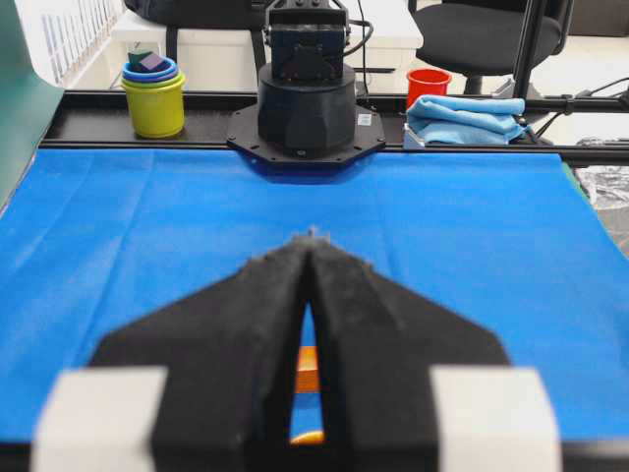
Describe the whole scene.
A dark gripper with pale tips reaches over a table covered in bright blue material, with orange and yellow objects partly hidden behind it. Along the far edge are a black robot base, stacked yellow and blue containers holding small blocks, a red cup and a folded light blue cloth. A black office chair and white furniture stand in the background.
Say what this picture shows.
A robot gripper is held over a blue-covered table, with a black robot base and a few colourful containers at the far side.
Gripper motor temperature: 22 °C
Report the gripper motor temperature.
22 °C
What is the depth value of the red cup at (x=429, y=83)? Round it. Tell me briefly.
94 centimeters from the camera.
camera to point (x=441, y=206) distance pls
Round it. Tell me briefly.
73 centimeters or so.
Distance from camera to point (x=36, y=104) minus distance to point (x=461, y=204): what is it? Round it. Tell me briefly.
Roughly 18 centimeters farther from the camera.
